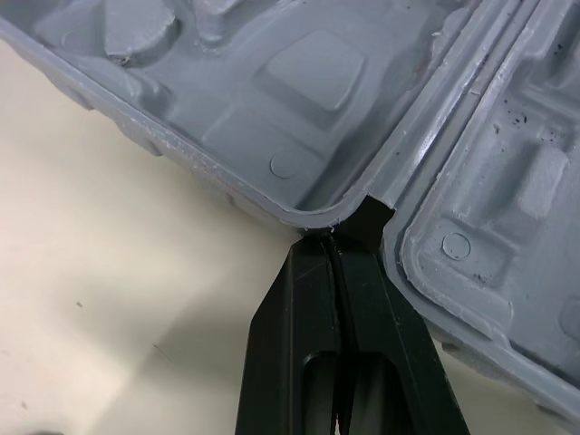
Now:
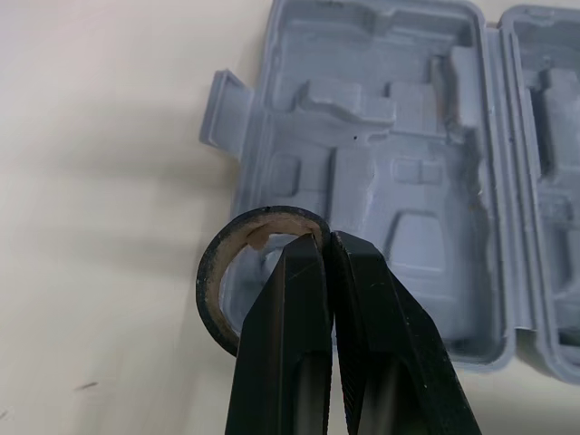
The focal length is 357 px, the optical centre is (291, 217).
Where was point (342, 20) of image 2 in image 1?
out of view
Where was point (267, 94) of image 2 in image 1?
out of view
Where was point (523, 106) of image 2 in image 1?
out of view
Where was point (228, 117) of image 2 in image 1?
out of view
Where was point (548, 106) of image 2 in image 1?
out of view
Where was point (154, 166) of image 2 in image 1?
out of view
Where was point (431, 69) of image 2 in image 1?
out of view
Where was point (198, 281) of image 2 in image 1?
on the gripper
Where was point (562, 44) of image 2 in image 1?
out of view
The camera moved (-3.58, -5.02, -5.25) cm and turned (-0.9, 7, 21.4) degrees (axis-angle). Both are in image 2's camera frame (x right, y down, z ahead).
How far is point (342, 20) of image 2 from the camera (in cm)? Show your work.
In image 1: out of view, so can't triangulate
Depth by eye ≈ 21.2 cm
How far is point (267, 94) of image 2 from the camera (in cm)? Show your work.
In image 1: out of view, so can't triangulate
Depth by eye ≈ 18.8 cm
